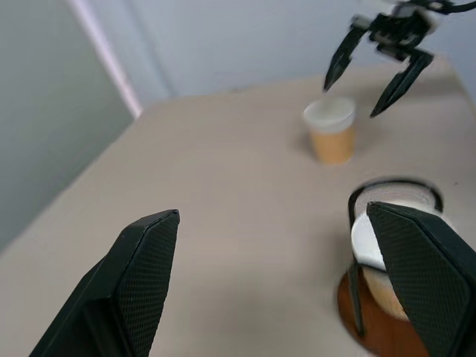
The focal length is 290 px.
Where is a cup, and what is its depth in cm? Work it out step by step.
Position in the image: (329, 117)
Edge pixels: (310, 131), (354, 131)
Apparent span = 354 - 310 = 44 px
Physical span ≈ 5.7 cm
Distance from the camera = focal length * physical span / apparent span = 290 * 5.7 / 44 = 37.6 cm
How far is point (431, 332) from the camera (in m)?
0.070
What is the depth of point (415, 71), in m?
0.300
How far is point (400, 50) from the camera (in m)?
0.314
